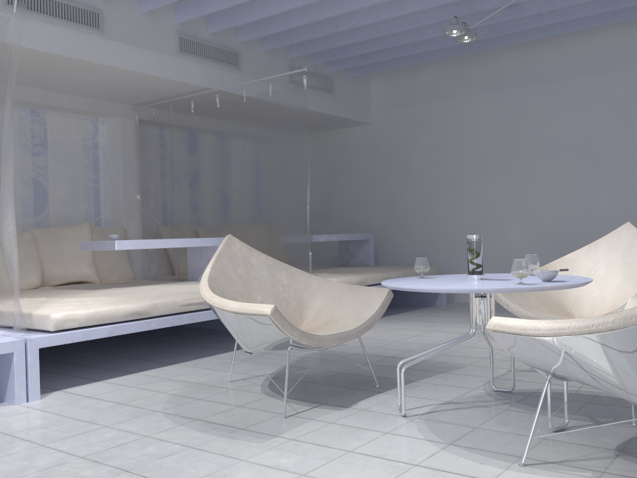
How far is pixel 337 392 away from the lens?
3.07 m

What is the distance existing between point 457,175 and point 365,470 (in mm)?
5203

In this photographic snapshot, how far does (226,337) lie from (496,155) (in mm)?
3406

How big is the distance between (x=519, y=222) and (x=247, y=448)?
15.9 feet

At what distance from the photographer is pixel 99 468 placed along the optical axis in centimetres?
213

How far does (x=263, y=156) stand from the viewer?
506 cm

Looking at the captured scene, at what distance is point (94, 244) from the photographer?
4.55 meters

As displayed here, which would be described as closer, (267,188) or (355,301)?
(355,301)

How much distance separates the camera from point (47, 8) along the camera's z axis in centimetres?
426

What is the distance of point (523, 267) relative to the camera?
238 centimetres

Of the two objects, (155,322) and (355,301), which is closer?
(355,301)

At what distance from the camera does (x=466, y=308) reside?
6285 mm

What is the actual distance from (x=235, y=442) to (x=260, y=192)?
2957mm

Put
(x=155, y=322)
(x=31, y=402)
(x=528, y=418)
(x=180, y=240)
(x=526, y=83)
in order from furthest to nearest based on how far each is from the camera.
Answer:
(x=526, y=83) > (x=180, y=240) > (x=155, y=322) > (x=31, y=402) > (x=528, y=418)

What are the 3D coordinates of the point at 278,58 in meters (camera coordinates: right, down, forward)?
(-0.38, -1.70, 6.17)

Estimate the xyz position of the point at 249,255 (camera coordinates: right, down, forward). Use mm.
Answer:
(-353, 83, 3345)

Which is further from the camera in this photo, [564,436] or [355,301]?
[355,301]

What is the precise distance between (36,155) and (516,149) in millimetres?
4448

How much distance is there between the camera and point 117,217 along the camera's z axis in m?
5.98

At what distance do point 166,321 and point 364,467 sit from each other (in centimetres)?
195

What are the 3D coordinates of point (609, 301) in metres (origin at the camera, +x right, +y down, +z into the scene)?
(1.51, 0.33, 3.43)

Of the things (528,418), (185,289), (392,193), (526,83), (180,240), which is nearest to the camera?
(528,418)

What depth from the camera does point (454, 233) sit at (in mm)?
6912
